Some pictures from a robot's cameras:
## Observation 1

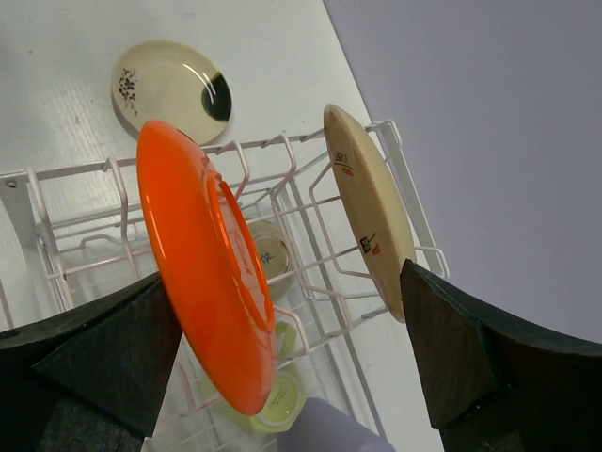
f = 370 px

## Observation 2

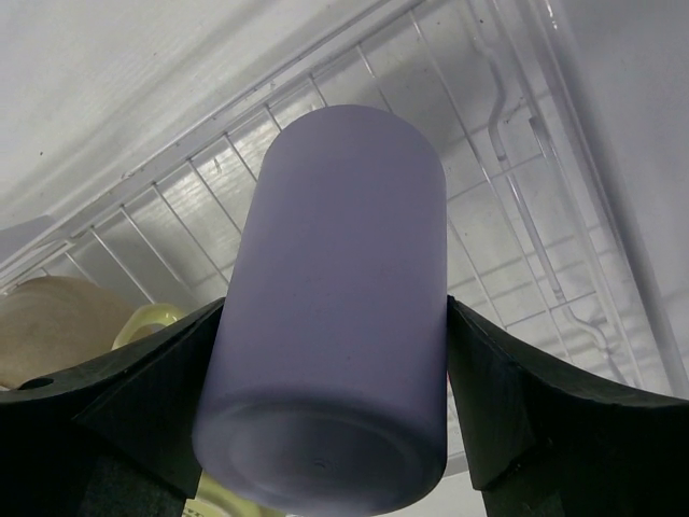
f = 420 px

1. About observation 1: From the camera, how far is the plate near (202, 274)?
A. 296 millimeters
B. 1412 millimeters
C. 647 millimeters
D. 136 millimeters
D
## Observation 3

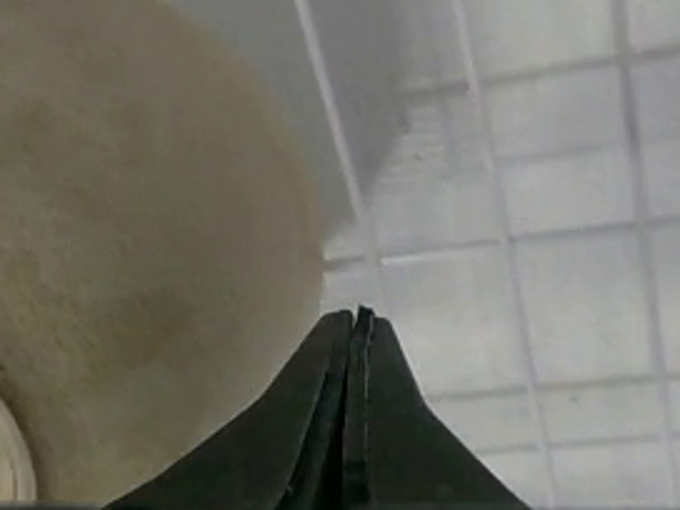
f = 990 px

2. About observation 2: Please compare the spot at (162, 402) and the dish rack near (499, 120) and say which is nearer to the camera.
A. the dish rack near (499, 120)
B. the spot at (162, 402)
B
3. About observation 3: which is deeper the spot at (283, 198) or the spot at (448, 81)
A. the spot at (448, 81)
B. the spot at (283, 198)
A
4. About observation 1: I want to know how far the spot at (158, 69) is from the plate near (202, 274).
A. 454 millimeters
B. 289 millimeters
A
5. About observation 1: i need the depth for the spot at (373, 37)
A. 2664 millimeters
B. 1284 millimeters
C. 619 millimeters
C
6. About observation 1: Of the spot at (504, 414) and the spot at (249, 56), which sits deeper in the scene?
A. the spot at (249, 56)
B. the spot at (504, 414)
A
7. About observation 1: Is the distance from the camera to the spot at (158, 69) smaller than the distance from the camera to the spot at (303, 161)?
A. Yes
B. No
A
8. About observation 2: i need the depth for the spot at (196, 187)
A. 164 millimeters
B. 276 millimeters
B
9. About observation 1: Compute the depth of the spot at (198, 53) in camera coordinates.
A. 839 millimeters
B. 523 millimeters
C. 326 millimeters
B
